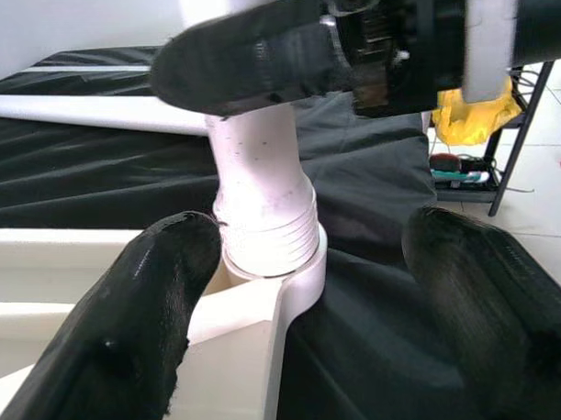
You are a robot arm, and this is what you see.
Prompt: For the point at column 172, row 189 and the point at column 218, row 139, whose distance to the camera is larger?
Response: point at column 172, row 189

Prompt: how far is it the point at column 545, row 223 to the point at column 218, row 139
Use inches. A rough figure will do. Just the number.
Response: 40

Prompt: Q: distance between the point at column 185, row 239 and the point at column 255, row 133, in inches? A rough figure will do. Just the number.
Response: 4

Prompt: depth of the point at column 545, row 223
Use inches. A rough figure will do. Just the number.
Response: 37

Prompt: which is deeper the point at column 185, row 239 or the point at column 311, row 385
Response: point at column 311, row 385

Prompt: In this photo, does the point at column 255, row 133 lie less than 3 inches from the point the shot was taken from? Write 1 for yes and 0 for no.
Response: 0

